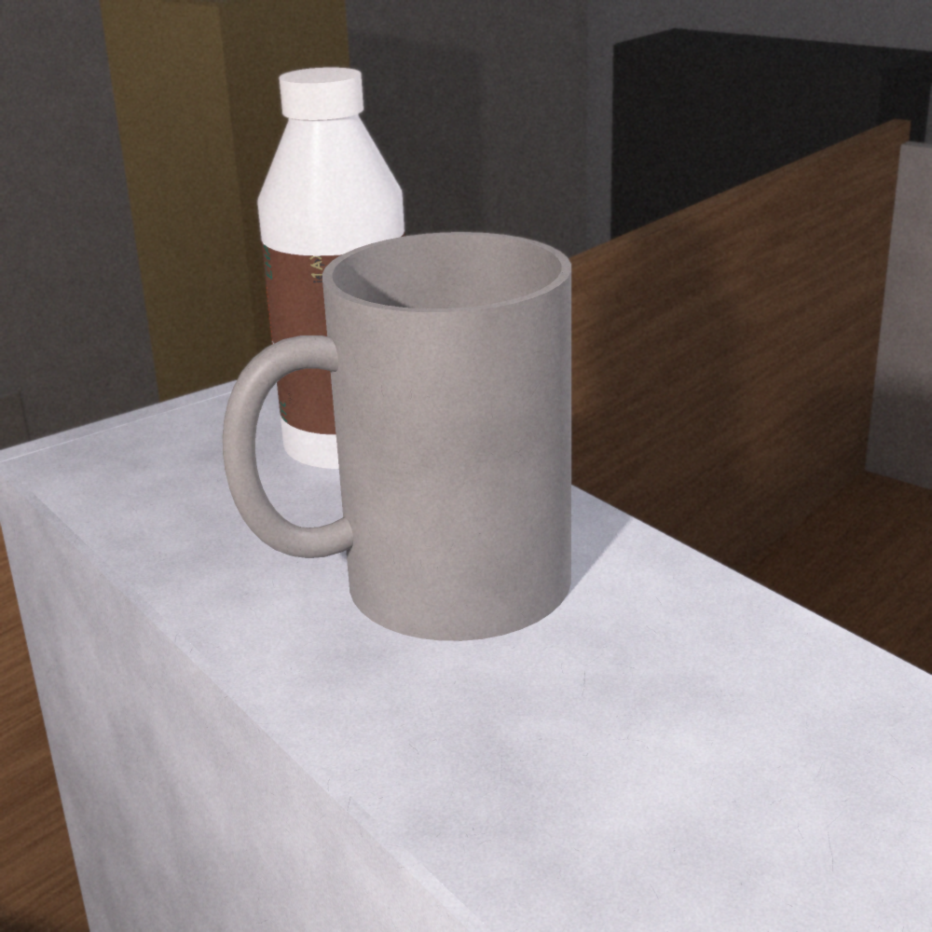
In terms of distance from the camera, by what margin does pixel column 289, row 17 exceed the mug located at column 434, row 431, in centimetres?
128.5 cm

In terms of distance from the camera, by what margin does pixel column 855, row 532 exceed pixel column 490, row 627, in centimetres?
120.6 cm

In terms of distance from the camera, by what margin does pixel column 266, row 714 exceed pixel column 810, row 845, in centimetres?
5.6 cm

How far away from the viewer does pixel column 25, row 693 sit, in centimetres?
82.3 cm

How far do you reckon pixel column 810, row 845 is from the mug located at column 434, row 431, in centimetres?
15.2 cm

